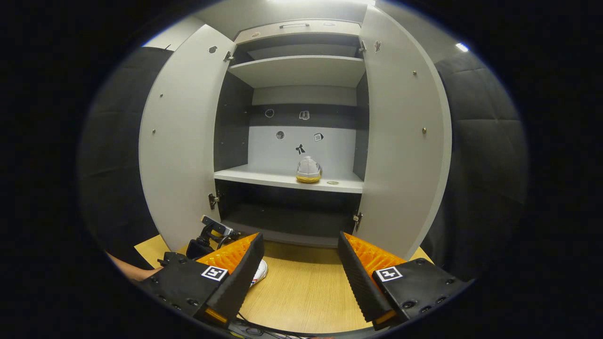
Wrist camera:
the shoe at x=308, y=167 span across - 7 centimetres
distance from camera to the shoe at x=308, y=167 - 40 centimetres
